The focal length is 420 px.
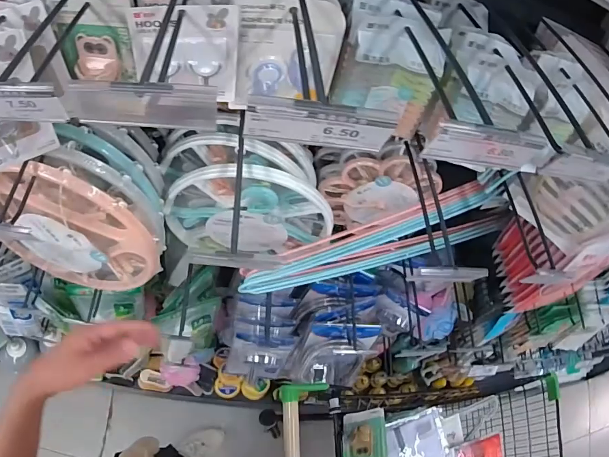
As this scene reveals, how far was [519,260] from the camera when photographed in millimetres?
843

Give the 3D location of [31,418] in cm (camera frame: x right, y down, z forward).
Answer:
(-27.7, 22.1, 35.2)

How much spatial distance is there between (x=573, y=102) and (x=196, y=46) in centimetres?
49.1

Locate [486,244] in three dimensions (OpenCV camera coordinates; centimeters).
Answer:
(57.3, 6.2, 121.7)

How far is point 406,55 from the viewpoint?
45.7 cm

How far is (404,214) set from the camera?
792mm

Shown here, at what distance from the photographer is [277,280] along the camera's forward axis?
0.764 m

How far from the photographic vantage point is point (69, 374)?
0.371 m

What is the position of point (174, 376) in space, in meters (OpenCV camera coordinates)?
(-0.372, 0.462, 1.188)

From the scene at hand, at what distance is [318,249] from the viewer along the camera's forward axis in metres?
0.762

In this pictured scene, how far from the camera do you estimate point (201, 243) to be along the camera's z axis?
815 mm

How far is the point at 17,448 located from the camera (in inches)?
13.19

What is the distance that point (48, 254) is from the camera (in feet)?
2.182
